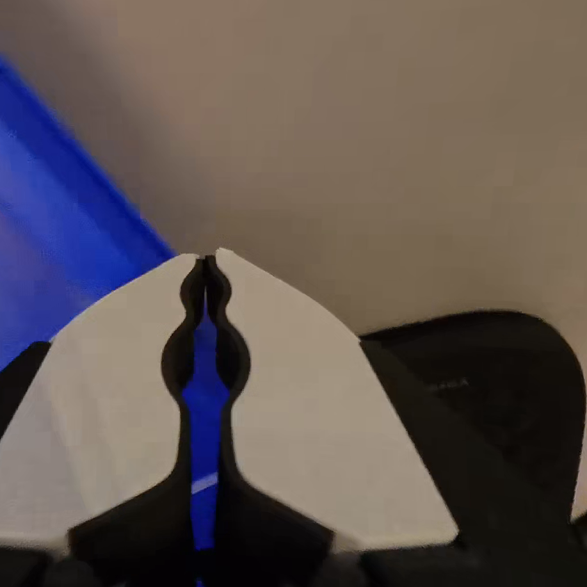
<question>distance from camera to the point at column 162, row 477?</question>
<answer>6.7 centimetres, roughly.</answer>
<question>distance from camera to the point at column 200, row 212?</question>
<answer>17.4 centimetres, roughly.</answer>
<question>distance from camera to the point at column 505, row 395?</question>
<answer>21.8 centimetres, roughly.</answer>
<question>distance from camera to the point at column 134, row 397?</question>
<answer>7.9 centimetres, roughly.</answer>
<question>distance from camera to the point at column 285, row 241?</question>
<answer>18.5 centimetres, roughly.</answer>
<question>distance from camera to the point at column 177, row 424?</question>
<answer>7.5 centimetres, roughly.</answer>
